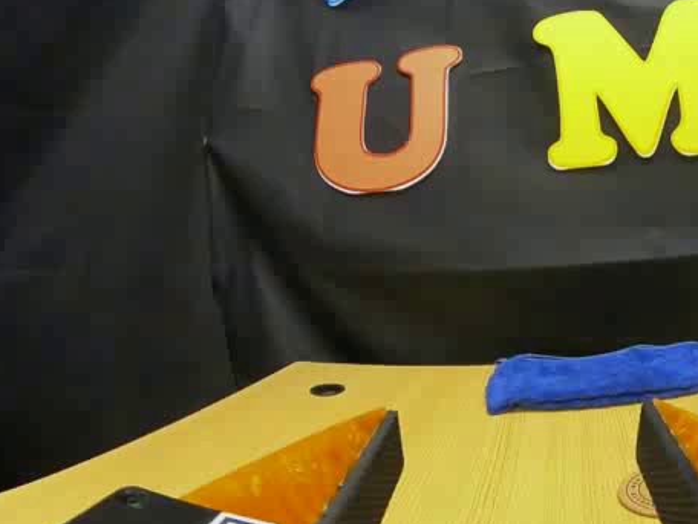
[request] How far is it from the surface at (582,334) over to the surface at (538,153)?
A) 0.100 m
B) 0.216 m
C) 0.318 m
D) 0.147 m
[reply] C) 0.318 m
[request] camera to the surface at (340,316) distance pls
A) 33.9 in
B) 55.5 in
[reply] A) 33.9 in
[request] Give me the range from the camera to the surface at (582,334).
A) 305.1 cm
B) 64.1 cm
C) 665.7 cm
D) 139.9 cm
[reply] B) 64.1 cm
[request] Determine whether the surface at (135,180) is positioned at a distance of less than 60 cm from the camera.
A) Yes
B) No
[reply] B) No
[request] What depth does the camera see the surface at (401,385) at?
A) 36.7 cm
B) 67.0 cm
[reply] B) 67.0 cm
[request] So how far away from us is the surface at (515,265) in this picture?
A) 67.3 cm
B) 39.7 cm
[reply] A) 67.3 cm
